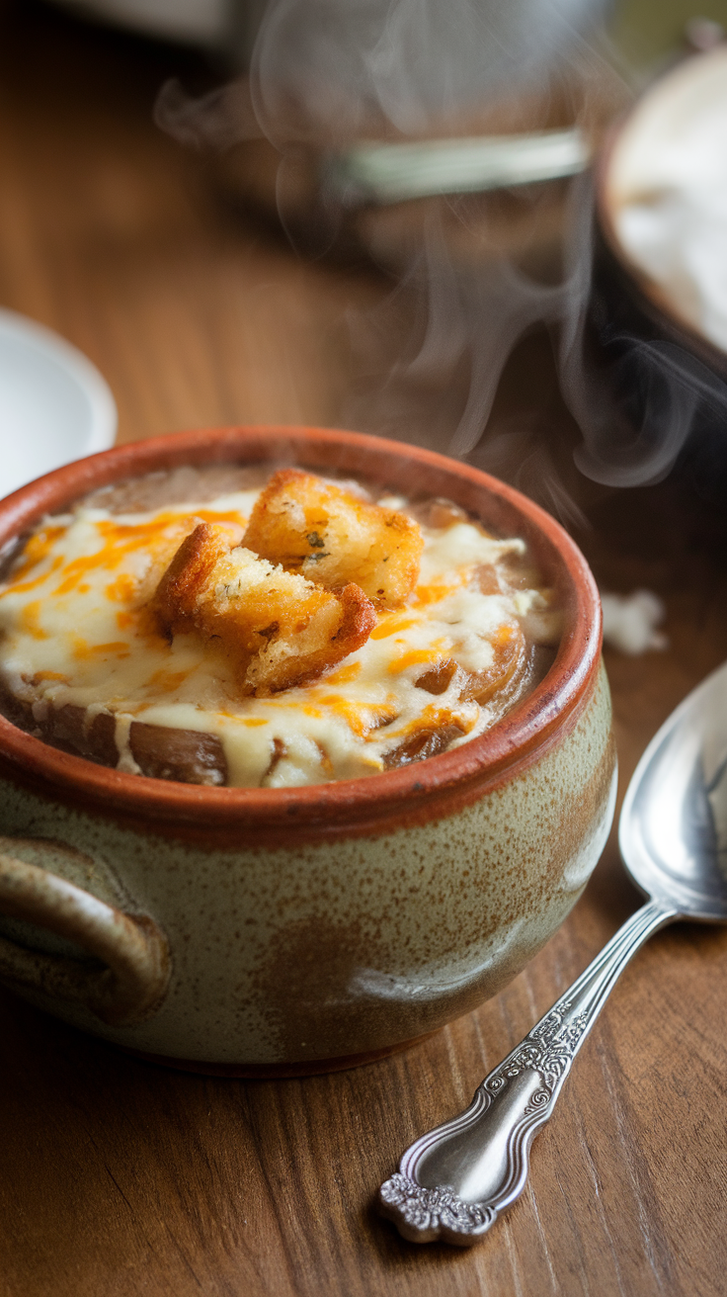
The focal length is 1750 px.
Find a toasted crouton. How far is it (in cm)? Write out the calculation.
Location: (258, 611)
Edge pixels: (165, 572), (360, 648)
Span in the image = √((360 − 165)² + (648 − 572)²) = 209 px
Real span ≈ 3.8 cm
Depth = focal length × real span / span in the image = 1750 × 3.8 / 209 = 31.8 cm
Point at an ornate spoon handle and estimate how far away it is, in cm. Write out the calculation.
Location: (506, 1113)
Edge pixels: (412, 1240), (659, 903)
Span in the image = √((659 − 412)² + (1240 − 903)²) = 418 px
Real span ≈ 7.5 cm
Depth = focal length × real span / span in the image = 1750 × 7.5 / 418 = 31.4 cm
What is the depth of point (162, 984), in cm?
29.9
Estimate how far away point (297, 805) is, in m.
0.29
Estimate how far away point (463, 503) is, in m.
0.37
